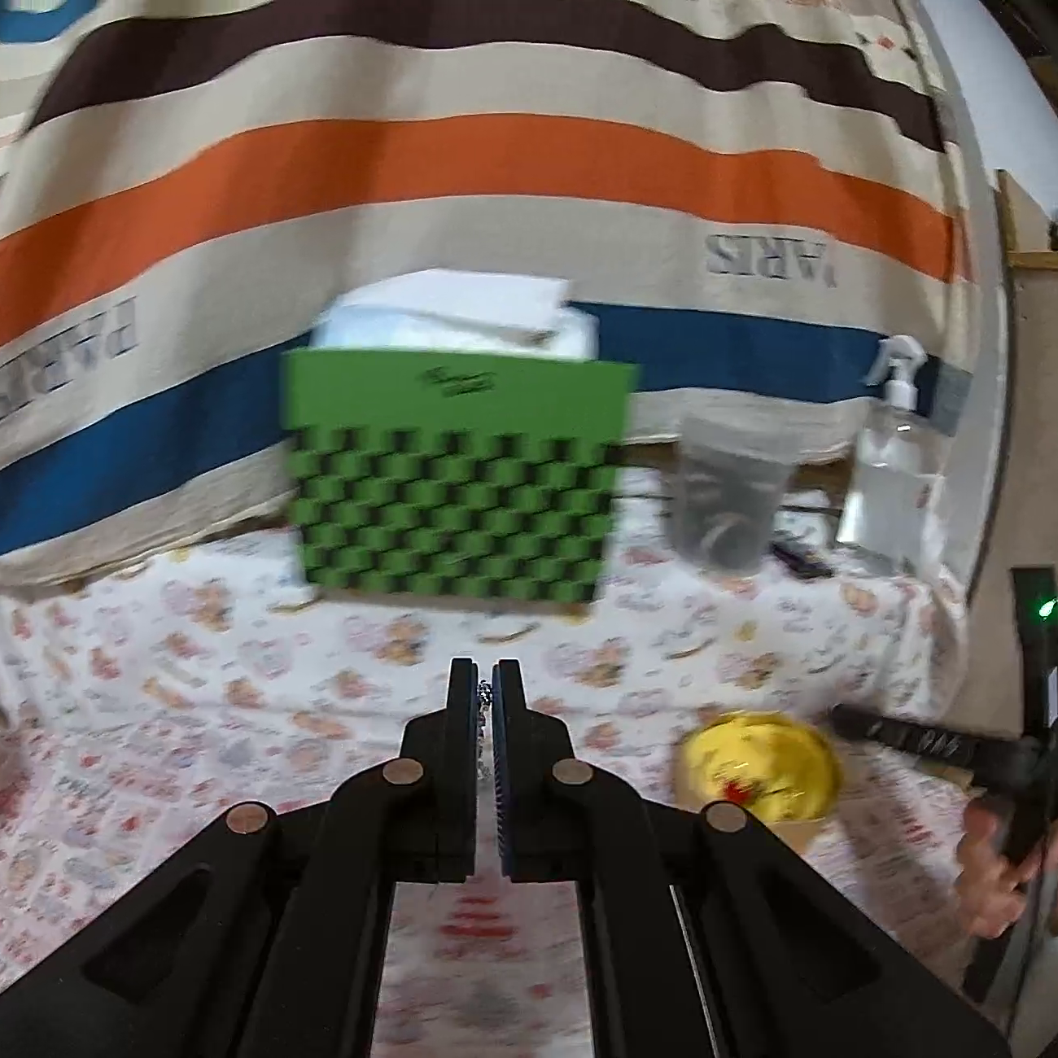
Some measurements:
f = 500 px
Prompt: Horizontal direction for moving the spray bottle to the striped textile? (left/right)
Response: left

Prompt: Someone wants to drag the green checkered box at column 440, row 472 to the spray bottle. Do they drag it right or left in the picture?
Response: right

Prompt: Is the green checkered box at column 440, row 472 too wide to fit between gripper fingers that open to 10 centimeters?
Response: Yes.

